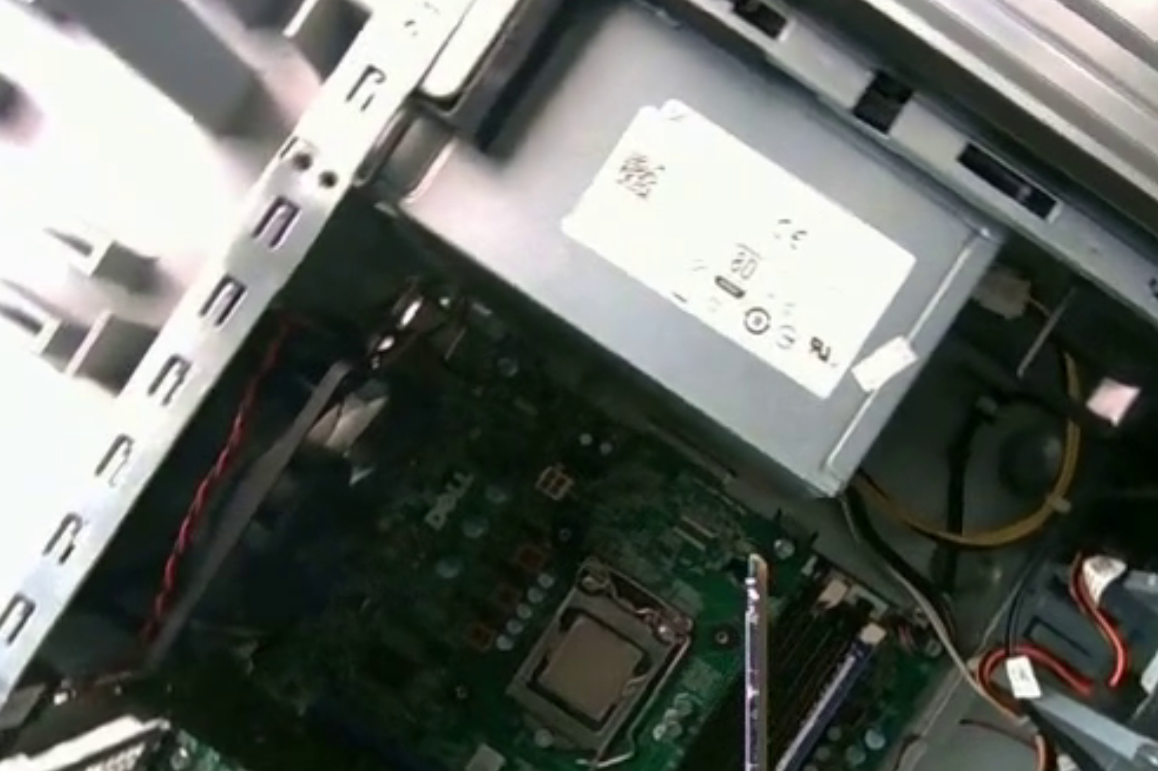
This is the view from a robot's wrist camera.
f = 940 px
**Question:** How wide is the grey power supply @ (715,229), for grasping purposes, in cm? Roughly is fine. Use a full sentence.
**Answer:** For the grey power supply @ (715,229), the width is 8cm.

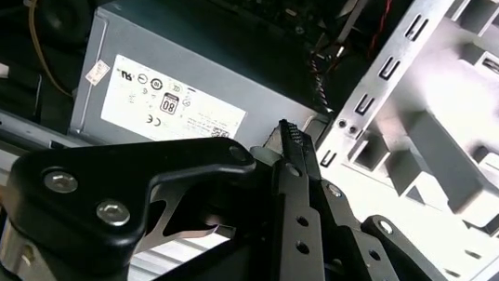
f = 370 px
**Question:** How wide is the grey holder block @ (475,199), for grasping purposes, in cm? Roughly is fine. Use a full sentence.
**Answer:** For the grey holder block @ (475,199), the width is 3cm.

